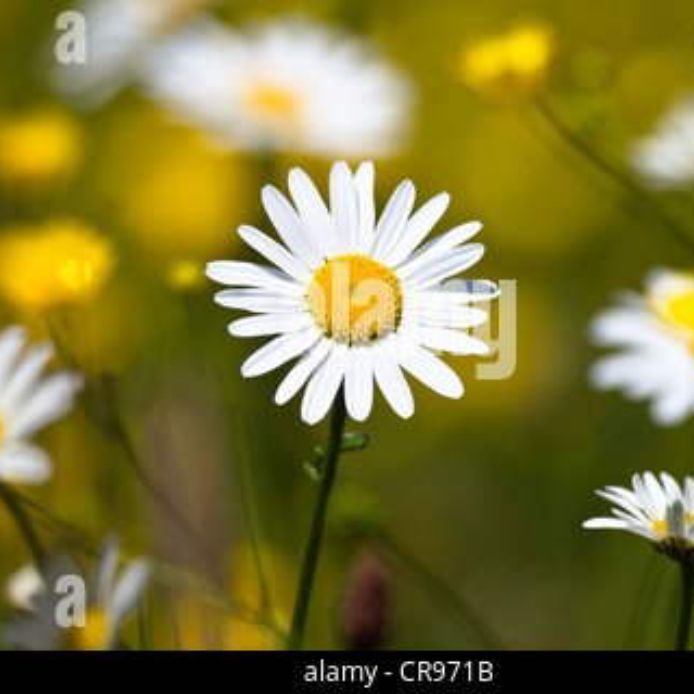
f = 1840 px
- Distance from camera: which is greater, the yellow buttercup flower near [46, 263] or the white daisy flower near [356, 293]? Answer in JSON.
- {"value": "yellow buttercup flower"}
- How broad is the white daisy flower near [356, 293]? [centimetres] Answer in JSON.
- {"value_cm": 3.9}
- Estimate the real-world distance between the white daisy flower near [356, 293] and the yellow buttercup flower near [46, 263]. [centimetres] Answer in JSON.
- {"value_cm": 11.4}
